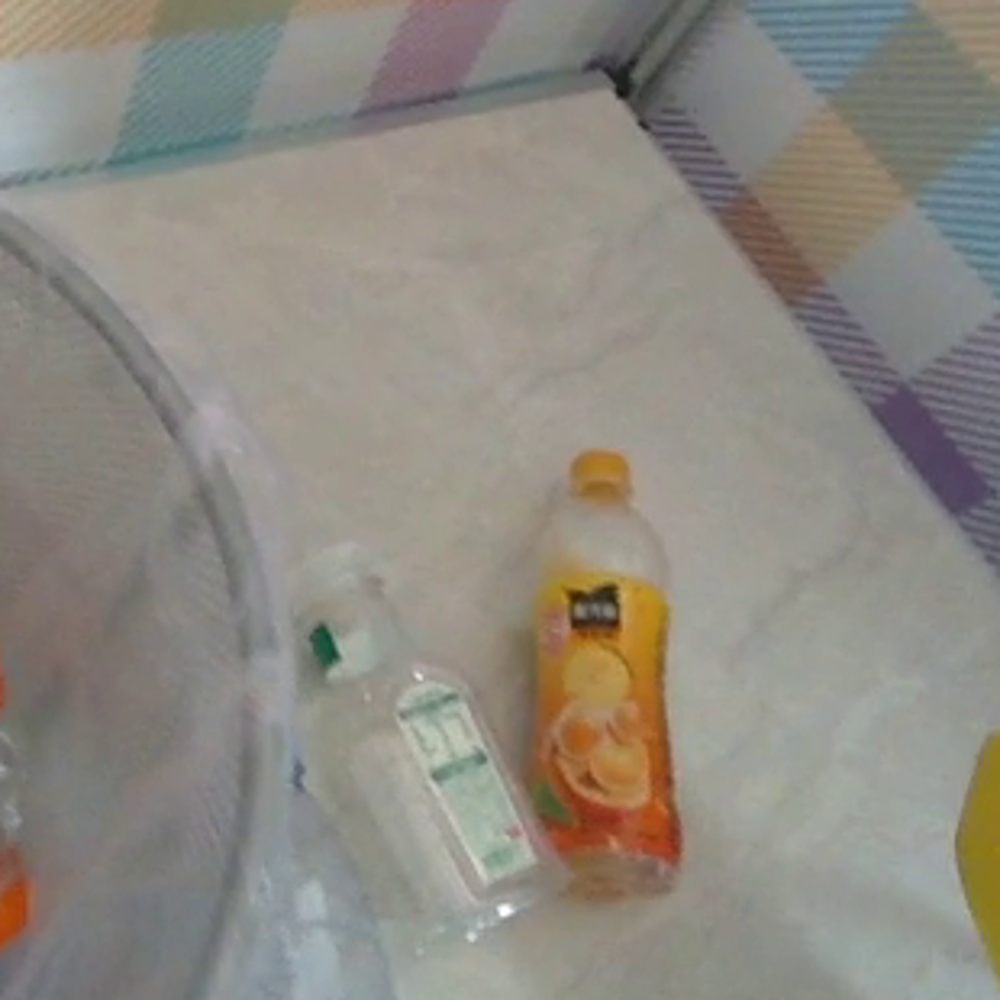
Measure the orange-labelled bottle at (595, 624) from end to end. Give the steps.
True span ≈ 20.5 cm
Opposite edges: (586, 453), (610, 891)
Span in pixels = √((610 - 586)² + (891 - 453)²) = 439 px
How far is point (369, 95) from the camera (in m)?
0.794
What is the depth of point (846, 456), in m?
0.758
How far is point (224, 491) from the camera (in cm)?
27.1
